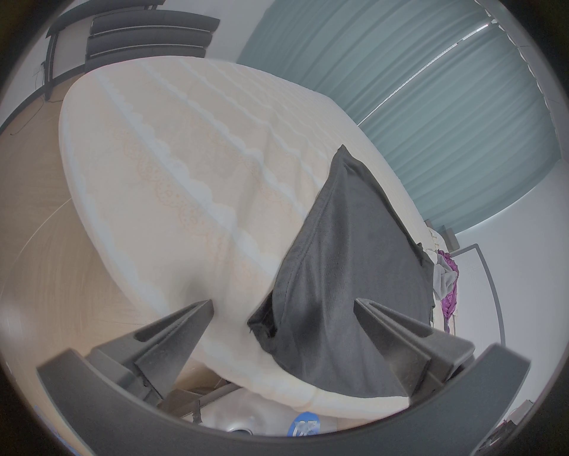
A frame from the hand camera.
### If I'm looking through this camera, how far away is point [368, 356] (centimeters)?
13.4 cm

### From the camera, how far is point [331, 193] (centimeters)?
21.3 cm

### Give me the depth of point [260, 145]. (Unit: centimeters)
17.8 cm

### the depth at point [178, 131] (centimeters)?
11.9 cm

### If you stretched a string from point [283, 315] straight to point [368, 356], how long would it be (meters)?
0.134 m

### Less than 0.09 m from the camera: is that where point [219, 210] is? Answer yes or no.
no

